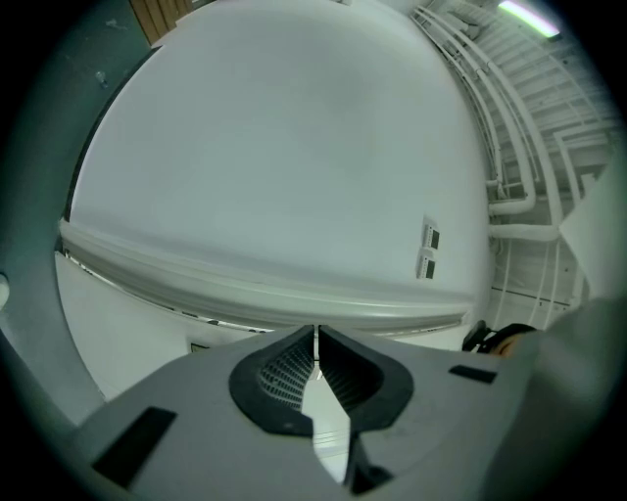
<question>Pixel (x=443, y=322) closer than pixel (x=220, y=149)? (yes/no)</question>
<answer>no</answer>
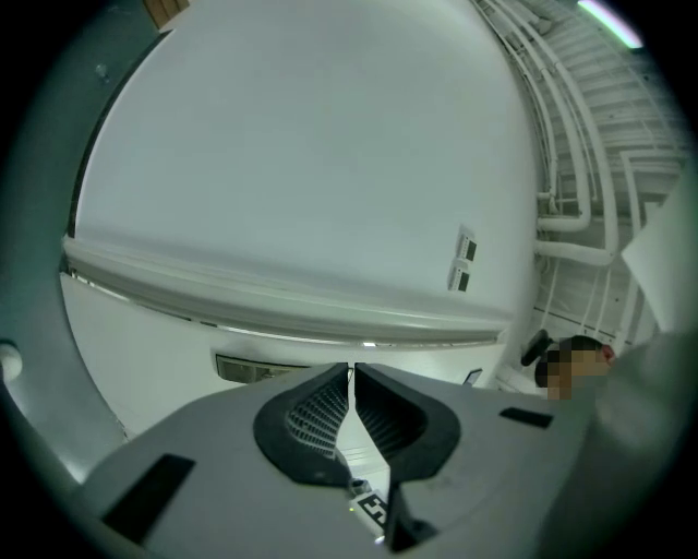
<question>Pixel (x=376, y=367) closer than pixel (x=231, y=205)? (yes/no)</question>
<answer>yes</answer>
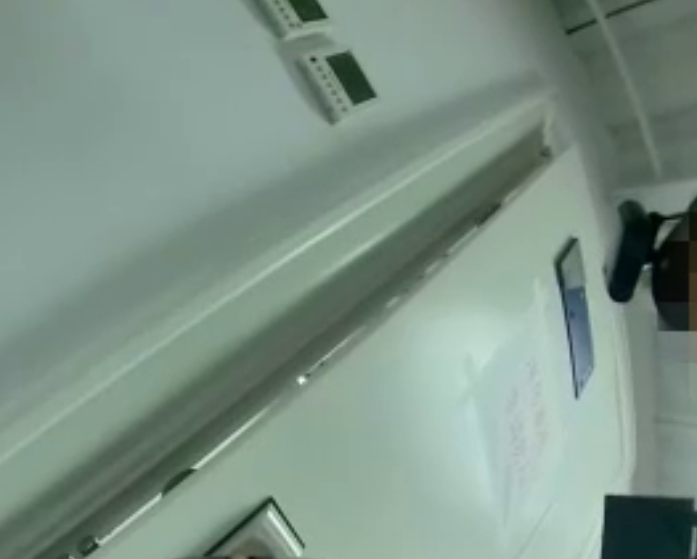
<question>Pixel (x=155, y=141) closer than pixel (x=465, y=237)? (yes/no)</question>
<answer>yes</answer>
